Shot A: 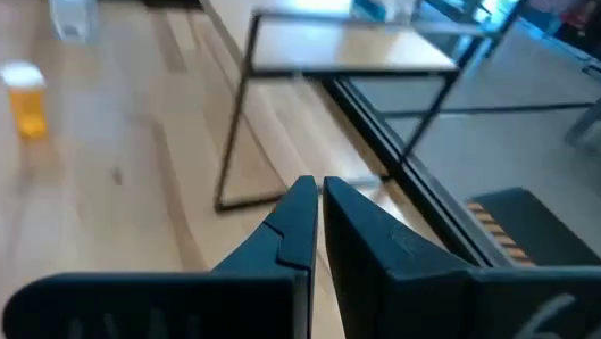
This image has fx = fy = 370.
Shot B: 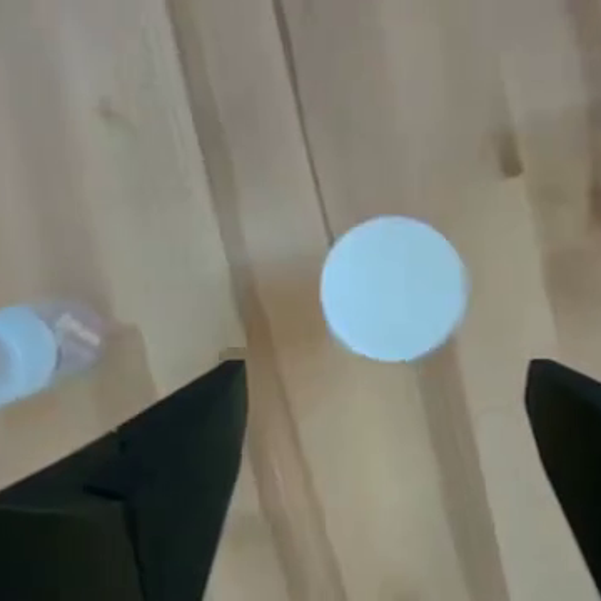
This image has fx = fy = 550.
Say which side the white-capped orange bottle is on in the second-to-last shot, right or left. left
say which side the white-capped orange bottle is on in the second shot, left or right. right
